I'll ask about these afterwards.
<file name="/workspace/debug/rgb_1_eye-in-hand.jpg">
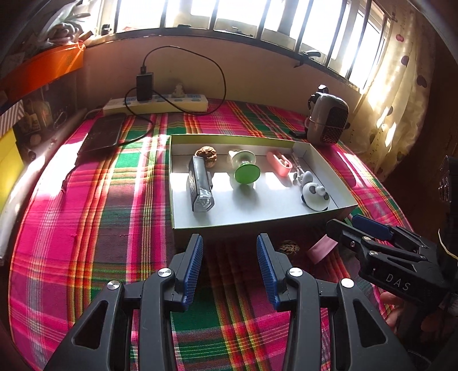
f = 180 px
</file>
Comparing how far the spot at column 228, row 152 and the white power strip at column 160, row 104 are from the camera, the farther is the white power strip at column 160, row 104.
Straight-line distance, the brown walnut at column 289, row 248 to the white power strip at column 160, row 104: 37.9 cm.
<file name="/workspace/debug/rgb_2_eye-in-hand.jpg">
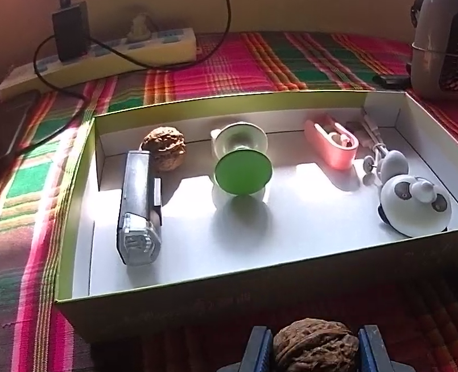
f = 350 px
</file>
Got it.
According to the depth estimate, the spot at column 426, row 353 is 12.9 cm from the camera.
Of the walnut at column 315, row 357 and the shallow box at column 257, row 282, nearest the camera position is the walnut.
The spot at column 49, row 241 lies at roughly 19.8 cm from the camera.
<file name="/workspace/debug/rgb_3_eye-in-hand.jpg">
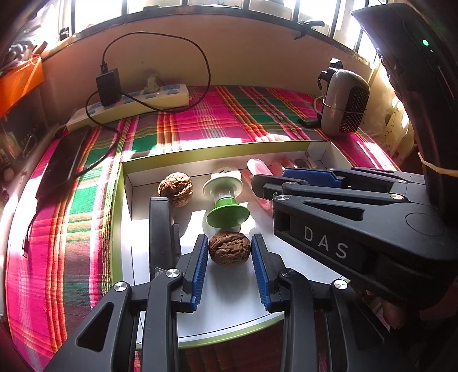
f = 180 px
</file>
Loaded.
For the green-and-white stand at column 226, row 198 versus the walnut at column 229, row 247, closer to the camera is the walnut.
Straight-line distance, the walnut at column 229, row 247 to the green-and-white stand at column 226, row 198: 4.0 cm.
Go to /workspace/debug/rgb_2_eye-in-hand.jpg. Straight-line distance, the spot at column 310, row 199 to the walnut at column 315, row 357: 12.6 cm.
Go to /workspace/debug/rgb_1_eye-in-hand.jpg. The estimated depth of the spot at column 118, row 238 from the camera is 14.7 cm.
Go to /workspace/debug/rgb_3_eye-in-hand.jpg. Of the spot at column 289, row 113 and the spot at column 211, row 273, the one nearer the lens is the spot at column 211, row 273.
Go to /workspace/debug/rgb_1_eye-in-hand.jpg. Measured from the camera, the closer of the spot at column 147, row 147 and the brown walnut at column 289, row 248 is the brown walnut at column 289, row 248.
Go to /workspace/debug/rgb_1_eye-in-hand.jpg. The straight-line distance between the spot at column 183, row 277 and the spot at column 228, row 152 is 21.7 cm.
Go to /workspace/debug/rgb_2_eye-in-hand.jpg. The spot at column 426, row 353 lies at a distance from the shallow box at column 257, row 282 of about 8.7 cm.
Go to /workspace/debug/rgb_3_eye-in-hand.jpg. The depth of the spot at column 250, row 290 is 11.7 cm.
